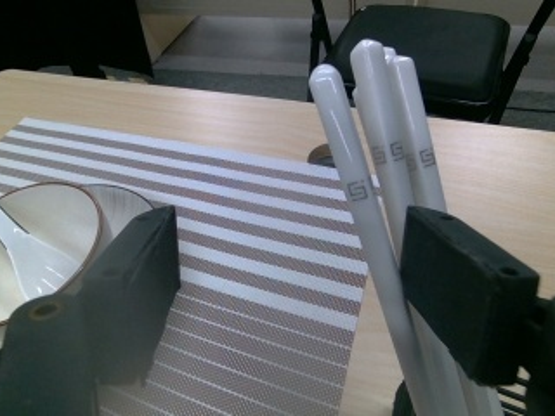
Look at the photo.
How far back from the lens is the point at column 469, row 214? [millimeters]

around 315 millimetres

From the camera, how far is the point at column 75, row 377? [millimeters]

around 49 millimetres

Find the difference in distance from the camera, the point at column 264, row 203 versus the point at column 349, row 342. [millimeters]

around 84 millimetres

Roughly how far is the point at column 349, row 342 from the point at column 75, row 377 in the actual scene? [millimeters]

around 230 millimetres

